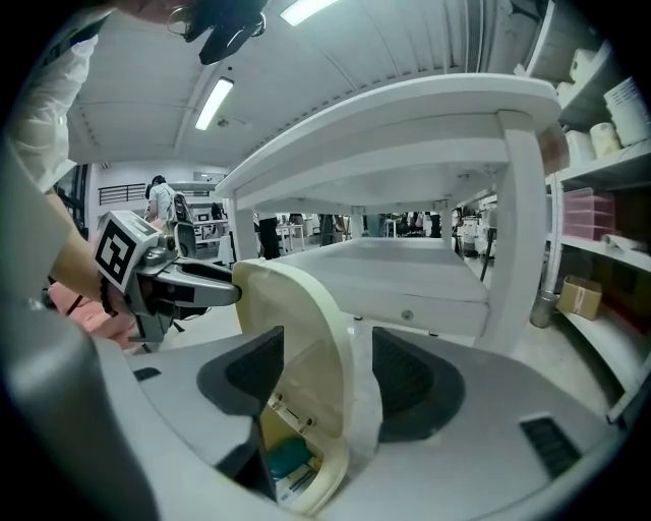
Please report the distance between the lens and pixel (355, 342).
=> It's roughly 82.8cm from the lens.
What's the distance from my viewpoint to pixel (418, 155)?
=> It's about 12.8cm away.
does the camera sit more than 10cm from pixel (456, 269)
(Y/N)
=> Y.
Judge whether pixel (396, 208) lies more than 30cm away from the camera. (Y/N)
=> Y.
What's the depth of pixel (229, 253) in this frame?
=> Depth: 240.6cm.
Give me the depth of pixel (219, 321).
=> Somewhere near 108.3cm.
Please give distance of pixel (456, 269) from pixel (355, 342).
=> Somewhere around 76.9cm.
